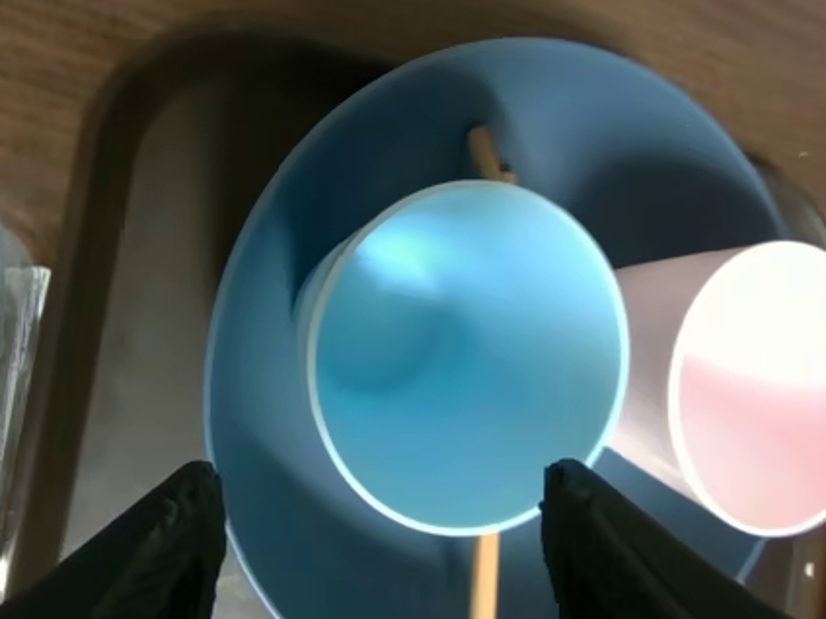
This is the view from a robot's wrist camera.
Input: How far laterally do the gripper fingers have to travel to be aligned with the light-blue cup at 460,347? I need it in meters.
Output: 0.028 m right
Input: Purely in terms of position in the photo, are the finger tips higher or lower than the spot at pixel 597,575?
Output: higher
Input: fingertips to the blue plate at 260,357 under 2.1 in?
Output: no
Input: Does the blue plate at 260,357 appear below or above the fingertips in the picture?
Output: above
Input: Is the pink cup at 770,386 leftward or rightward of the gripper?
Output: right
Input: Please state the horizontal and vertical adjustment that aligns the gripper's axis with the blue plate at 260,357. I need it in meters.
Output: 0.035 m left; 0.036 m down
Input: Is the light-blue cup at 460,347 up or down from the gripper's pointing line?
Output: down
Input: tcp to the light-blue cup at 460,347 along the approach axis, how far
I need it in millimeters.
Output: 106 mm
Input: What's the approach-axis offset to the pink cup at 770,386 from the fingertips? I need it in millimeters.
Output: 77 mm
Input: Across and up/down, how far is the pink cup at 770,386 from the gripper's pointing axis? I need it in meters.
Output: 0.114 m right; 0.038 m down
